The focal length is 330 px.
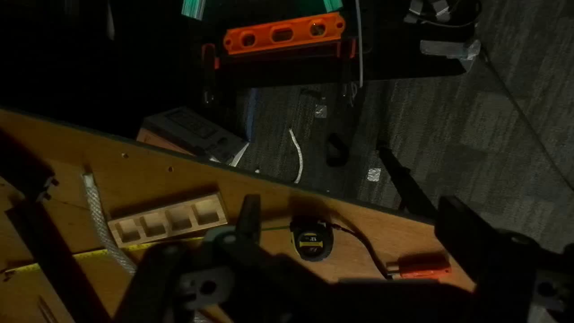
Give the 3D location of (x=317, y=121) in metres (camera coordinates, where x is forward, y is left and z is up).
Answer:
(1.467, -0.129, 0.189)

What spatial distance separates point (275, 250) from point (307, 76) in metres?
0.29

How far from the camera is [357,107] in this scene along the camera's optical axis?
1.42 metres

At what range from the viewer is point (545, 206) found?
4.681ft

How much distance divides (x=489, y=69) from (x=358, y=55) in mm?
1072

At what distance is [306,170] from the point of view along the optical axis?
154.4 cm

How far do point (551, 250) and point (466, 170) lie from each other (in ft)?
1.74

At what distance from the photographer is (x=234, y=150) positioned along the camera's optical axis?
4.488 ft

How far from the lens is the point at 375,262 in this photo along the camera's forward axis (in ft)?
1.73

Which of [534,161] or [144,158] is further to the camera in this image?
[534,161]

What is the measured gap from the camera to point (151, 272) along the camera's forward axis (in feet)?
0.32

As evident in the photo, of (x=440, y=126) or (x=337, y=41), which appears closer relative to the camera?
(x=337, y=41)

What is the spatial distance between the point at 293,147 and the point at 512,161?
93.3 centimetres

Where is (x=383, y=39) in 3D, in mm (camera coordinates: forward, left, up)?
(500, -145, 189)

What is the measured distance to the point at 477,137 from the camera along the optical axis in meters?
1.39

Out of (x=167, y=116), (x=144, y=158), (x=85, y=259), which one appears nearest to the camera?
(x=144, y=158)

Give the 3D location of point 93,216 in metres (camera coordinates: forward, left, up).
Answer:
(0.598, 0.354, -0.096)

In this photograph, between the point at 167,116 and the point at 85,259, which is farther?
the point at 167,116

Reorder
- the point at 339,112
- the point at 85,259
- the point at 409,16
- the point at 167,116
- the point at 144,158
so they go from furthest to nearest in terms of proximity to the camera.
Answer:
the point at 339,112 > the point at 167,116 > the point at 85,259 > the point at 144,158 > the point at 409,16

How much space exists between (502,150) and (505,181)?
0.456 ft

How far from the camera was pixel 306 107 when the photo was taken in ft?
4.78

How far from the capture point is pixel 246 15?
0.56 m

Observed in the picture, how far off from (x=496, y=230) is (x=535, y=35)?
1501 millimetres
